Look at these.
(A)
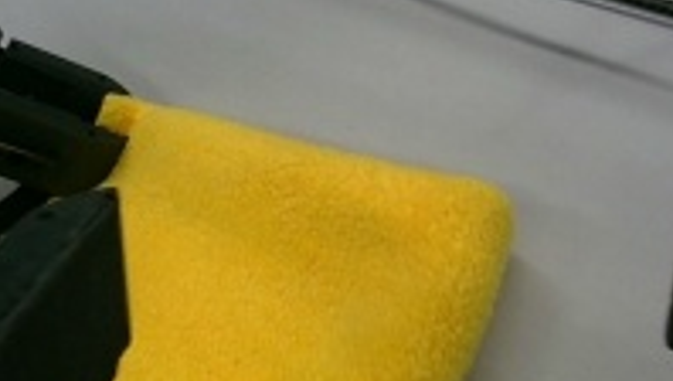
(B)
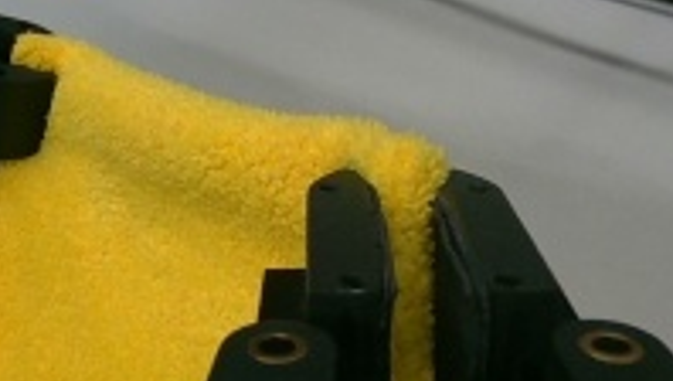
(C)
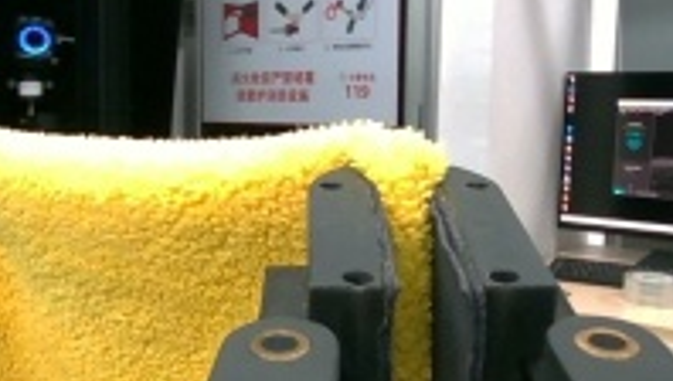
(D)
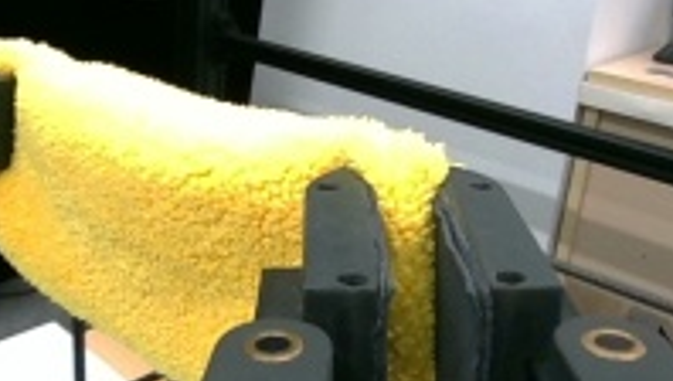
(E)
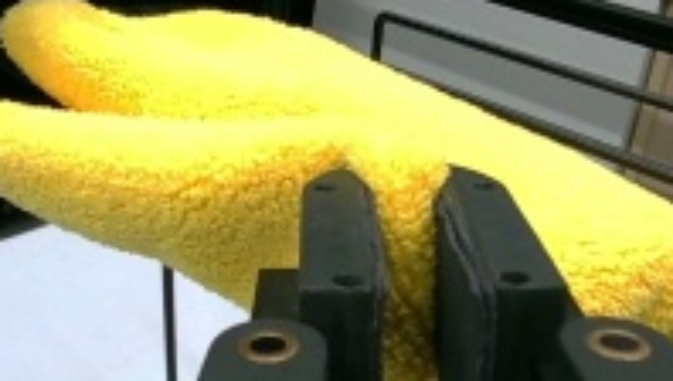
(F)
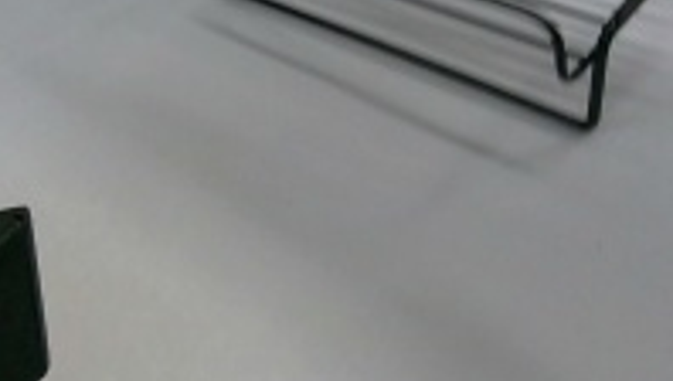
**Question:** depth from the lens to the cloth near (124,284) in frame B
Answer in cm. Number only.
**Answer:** 15

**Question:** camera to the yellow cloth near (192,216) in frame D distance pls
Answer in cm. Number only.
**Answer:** 13

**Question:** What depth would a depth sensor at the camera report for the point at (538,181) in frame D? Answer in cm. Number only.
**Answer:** 144

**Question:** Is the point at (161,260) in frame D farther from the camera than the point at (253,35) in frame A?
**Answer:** no

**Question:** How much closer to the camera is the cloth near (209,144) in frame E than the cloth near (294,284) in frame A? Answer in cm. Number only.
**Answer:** 6

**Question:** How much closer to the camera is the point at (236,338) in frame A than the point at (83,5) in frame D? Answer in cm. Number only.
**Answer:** 130

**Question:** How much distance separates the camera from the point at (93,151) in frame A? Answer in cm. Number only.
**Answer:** 20

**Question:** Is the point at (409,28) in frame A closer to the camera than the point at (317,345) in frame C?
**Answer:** no

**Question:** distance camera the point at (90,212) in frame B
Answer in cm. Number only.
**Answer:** 16

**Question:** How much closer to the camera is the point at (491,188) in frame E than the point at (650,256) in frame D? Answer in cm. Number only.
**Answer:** 125

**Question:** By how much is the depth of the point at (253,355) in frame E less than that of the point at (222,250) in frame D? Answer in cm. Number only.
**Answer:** 6

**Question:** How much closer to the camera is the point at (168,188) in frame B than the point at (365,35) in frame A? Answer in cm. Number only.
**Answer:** 10

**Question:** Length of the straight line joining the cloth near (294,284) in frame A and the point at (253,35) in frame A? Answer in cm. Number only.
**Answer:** 12

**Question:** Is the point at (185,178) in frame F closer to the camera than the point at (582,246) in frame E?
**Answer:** no

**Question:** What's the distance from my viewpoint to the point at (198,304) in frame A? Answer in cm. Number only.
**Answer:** 17

